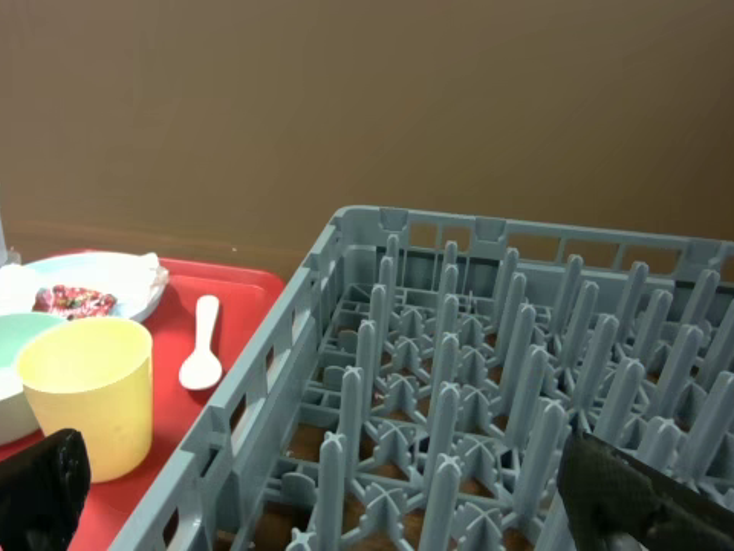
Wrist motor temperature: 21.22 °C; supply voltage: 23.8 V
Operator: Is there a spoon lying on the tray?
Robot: Yes, there is.
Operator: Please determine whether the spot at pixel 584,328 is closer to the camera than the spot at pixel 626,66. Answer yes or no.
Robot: yes
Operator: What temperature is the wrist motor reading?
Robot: 21.22 °C
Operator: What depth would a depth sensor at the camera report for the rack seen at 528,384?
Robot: about 31.8 centimetres
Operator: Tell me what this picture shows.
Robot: It shows a red tray of used-looking tableware next to an empty grey peg rack, seen from between a robot gripper's dark fingers.
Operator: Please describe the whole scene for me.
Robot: A large grey plastic dish rack with rows of upright pegs sits on the right, with no dishes in it. To its left is a red tray holding a yellow cup, a pale green bowl or cup, a white spoon and a pale plate with a crumpled wrapper on it. A plain brown surface fills the background, and dark gripper fingers show at the lower edges.
